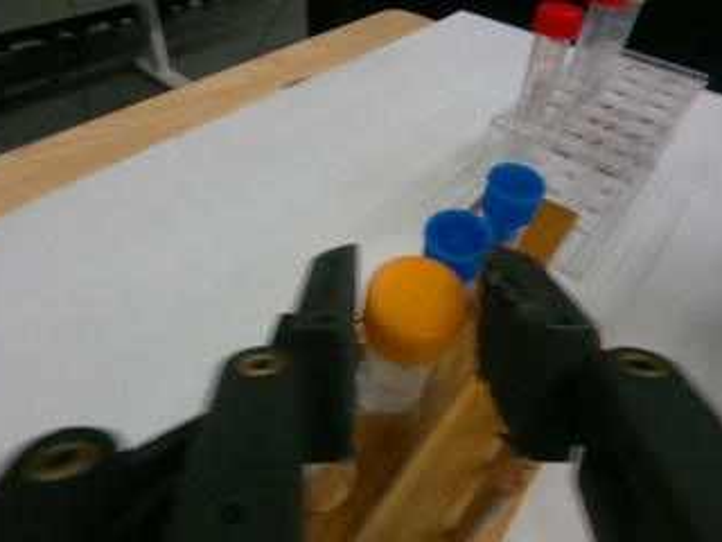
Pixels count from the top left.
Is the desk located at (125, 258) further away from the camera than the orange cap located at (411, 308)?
yes

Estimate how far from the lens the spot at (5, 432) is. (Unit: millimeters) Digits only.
202

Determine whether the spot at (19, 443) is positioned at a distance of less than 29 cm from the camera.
yes

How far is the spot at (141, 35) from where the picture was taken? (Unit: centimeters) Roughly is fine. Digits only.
197

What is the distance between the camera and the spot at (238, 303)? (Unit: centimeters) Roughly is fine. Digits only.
25

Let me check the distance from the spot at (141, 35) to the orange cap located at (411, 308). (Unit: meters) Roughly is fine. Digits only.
2.28

